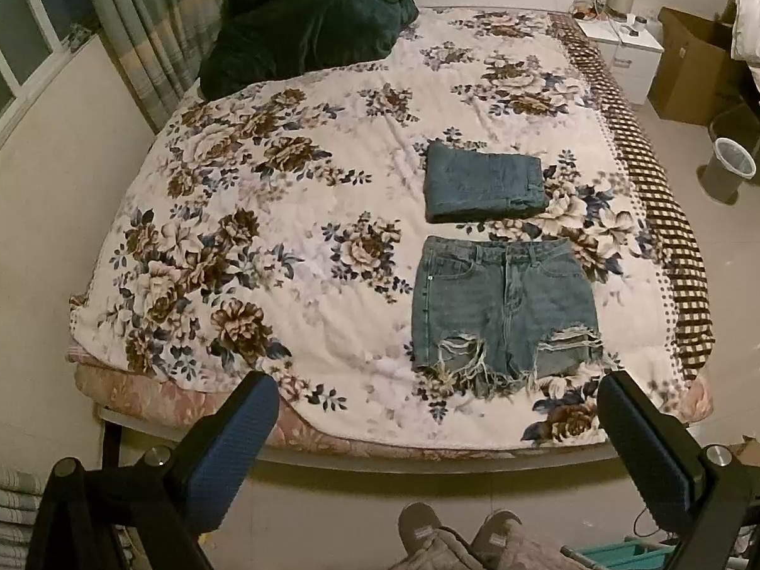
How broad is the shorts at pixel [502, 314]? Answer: 412 millimeters
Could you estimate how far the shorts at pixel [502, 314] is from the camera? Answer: 824 millimeters
